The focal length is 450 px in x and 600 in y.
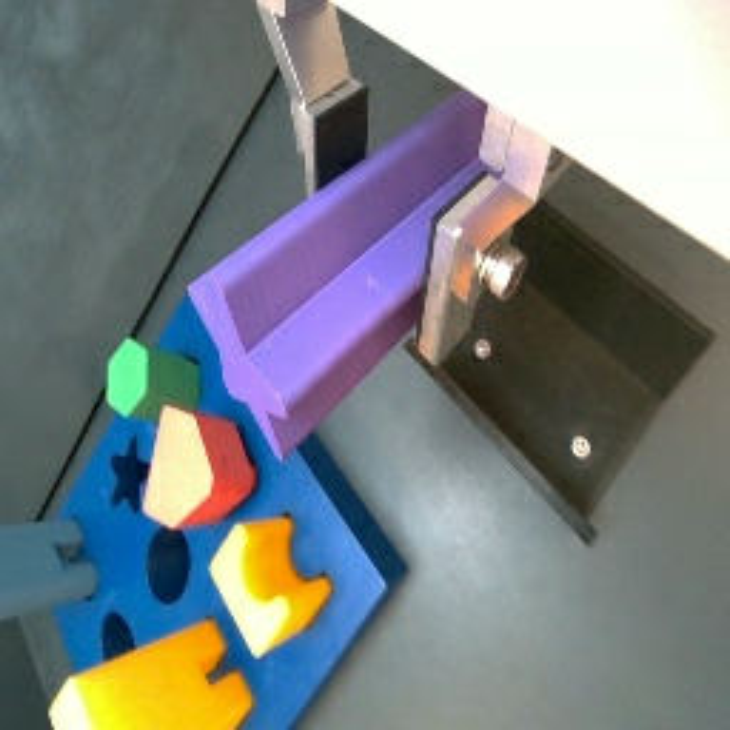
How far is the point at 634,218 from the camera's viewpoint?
28.5 centimetres

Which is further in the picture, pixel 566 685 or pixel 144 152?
pixel 144 152

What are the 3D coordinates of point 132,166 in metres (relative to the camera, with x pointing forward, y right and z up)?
(0.394, -0.199, 0.134)

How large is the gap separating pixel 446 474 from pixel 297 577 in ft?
0.368

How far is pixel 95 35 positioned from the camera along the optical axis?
1.185 ft

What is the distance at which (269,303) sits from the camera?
11.5 cm

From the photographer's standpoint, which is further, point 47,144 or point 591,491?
point 47,144

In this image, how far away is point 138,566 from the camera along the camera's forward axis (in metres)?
0.338

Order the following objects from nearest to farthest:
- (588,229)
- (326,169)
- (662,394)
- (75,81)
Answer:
(326,169) → (662,394) → (588,229) → (75,81)

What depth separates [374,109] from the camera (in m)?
0.369

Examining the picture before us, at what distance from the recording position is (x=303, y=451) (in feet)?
1.006

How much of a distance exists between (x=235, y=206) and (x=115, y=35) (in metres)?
0.136

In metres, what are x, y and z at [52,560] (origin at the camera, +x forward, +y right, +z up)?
(0.331, -0.228, -0.108)

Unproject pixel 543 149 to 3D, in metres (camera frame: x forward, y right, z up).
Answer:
(0.099, 0.042, 0.036)

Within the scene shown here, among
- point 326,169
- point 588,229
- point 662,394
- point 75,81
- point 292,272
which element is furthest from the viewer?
point 75,81

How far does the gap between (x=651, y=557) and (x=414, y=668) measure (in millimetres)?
156

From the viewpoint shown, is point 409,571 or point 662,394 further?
point 409,571

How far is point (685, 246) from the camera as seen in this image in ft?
0.893

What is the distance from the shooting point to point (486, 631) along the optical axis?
0.943ft

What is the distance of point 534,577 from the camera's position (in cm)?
28.1

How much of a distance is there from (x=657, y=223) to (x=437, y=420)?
16.8cm

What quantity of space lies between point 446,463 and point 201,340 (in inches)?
7.71

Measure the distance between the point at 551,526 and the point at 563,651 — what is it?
2.20 inches
